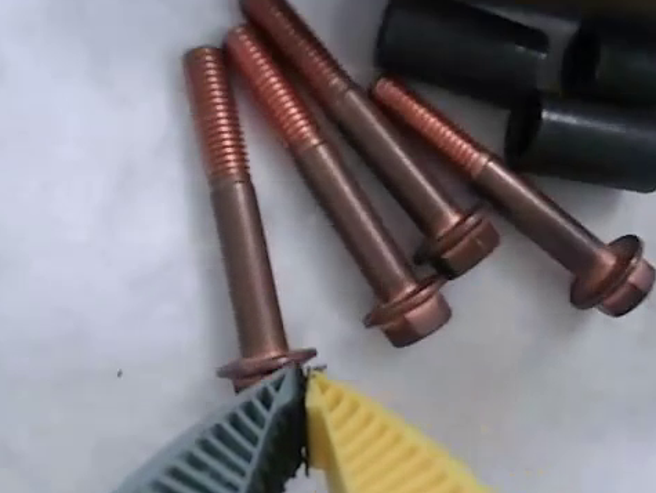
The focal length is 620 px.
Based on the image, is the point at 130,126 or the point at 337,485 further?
the point at 130,126

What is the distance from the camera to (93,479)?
14.3 cm

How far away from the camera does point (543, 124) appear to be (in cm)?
14.6

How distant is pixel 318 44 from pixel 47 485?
0.120m

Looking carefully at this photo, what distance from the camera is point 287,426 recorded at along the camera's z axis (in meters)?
0.116

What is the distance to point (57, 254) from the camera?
145 mm

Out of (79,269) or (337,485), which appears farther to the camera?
(79,269)

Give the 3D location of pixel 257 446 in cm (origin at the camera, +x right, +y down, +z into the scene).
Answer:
(-1.2, 3.3, 10.3)

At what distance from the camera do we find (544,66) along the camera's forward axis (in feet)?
0.535

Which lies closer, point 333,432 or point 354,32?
point 333,432

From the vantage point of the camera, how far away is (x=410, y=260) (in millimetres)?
156

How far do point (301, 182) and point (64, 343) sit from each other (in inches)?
2.62

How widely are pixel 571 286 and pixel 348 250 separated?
0.058 metres

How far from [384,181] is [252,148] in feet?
0.110

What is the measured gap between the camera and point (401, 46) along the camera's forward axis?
14.8cm

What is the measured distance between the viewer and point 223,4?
15.6 cm

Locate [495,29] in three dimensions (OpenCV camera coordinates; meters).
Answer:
(0.040, -0.051, 0.150)

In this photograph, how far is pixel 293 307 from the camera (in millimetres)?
152

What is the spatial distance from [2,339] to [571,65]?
0.154m

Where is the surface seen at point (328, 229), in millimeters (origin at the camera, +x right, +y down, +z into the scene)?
(0, -4, 154)

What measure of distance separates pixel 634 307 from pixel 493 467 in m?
0.052
